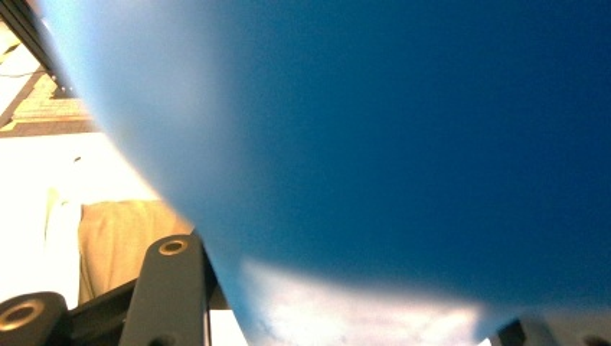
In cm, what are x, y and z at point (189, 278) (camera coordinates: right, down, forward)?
(-2.5, 2.3, 6.6)

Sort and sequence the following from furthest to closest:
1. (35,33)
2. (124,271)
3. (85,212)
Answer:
(35,33)
(85,212)
(124,271)

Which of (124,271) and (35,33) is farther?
(35,33)

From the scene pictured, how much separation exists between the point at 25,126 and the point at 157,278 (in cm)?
165.4

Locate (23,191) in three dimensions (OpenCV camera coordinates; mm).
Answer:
(-280, 18, 309)

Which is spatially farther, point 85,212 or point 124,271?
point 85,212

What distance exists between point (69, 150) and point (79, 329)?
4.669 feet

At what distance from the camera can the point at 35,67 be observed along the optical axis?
1.51 meters

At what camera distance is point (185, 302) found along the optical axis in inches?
2.38

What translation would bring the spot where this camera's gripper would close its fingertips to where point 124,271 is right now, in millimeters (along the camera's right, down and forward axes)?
(-191, 94, 202)

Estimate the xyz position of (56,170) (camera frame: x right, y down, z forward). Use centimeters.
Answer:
(-90.2, -0.6, 112.8)

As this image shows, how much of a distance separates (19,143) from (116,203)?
4.088 feet

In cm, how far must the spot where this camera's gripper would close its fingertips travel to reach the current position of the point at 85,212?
33.7

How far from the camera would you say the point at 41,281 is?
267mm

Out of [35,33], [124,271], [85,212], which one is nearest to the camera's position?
[124,271]

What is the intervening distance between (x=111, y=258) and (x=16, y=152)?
1269 mm

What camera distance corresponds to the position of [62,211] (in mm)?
326

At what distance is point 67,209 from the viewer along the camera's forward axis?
32.9 cm

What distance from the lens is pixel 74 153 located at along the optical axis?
118.0 cm

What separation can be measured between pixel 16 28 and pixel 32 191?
1.24 metres

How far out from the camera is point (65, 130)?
1260mm

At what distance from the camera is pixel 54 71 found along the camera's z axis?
1.28 m

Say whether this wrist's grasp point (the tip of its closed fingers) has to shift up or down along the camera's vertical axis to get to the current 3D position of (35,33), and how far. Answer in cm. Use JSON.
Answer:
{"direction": "up", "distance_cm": 52.6}

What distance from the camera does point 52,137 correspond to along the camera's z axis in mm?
1240

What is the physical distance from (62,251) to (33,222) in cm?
3.8
